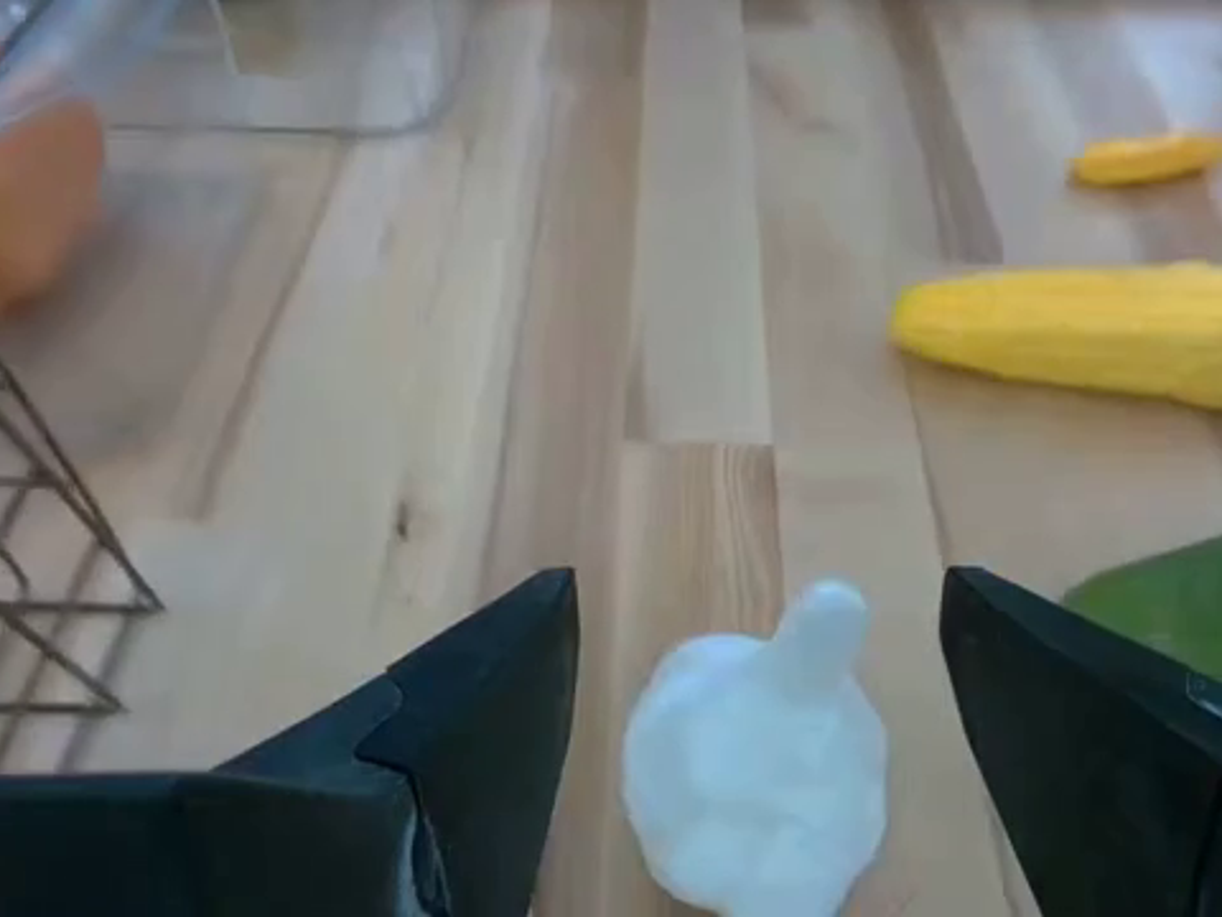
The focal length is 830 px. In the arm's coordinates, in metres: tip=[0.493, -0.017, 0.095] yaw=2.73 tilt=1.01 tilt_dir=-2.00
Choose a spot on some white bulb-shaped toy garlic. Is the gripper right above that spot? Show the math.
White bulb-shaped toy garlic: pixel (759, 760)
Where the gripper would land: (729, 753)
Error right in the image ≈ 0.006 m
Error up in the image ≈ -0.001 m
Image right, in the arm's axes = (cos(yaw), sin(yaw)) = (cos(2.73), sin(2.73)) = (-0.916, 0.400)
Image up, in the arm's axes = (-sin(yaw), cos(yaw)) = (-0.400, -0.916)
Move = error right × image right + error up × image up = 0.006 × (-0.916, 0.400) + (-0.001) × (-0.400, -0.916) = (-0.005, 0.003) m
Goal = tip + move = (0.493, -0.017) + (-0.005, 0.003) = (0.488, -0.014) m
Distance to move = √((-0.005)² + 0.003²) = 0.006 m
Lined up (within 0.02 m)? 0.006 < 0.02, so yes
